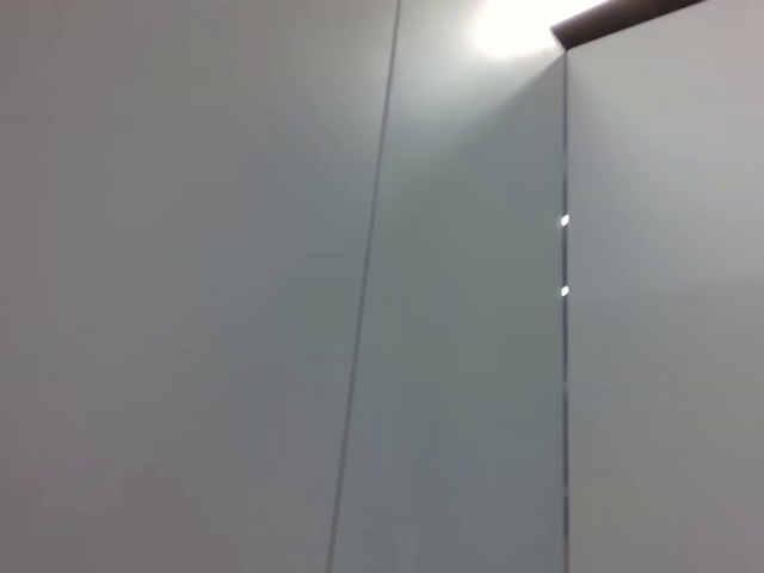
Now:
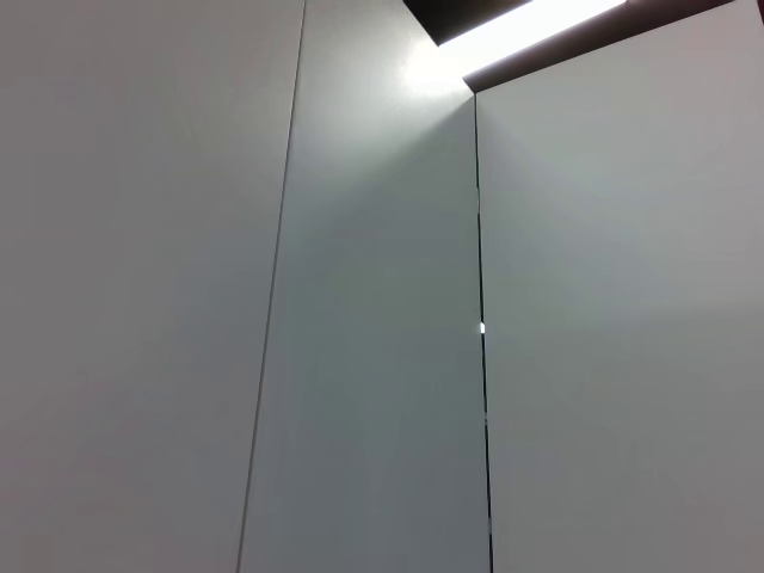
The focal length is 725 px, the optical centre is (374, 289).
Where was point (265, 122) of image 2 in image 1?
[361, 89]
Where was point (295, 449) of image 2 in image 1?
[385, 399]
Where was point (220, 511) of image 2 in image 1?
[319, 451]
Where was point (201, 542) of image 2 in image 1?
[303, 477]
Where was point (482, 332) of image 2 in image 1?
[564, 295]
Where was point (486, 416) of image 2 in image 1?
[566, 380]
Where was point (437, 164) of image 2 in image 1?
[524, 125]
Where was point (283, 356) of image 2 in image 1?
[375, 312]
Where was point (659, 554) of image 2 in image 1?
[736, 515]
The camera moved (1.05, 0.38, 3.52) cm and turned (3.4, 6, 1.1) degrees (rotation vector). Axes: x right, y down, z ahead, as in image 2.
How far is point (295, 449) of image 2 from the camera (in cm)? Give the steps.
Same point in image 1: (385, 399)
Lens distortion: small
Corrected for the turn = (385, 399) rotated by (-3.4, -6, -1.1) degrees = (311, 445)
Parallax in x = 311 − 295 = 16 px
Pixels from centre = 311 − 374 = -63 px
Depth = (focal length × move right − pixels from centre × move ahead) / parallax = (725 × 1.05 − (-63) × 3.52) / 16 = (761.25 − (-221.76)) / 16 = 983.01 / 16 = 61.4 cm
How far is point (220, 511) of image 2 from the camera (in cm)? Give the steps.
Same point in image 1: (319, 451)
Lens distortion: small
Corrected for the turn = (319, 451) rotated by (-3.4, -6, -1.1) degrees = (244, 501)
Parallax in x = 244 − 220 = 24 px
Pixels from centre = 244 − 374 = -130 px
Depth = (focal length × move right − pixels from centre × move ahead) / parallax = (725 × 1.05 − (-130) × 3.52) / 24 = (761.25 − (-457.6)) / 24 = 1218.85 / 24 = 50.8 cm
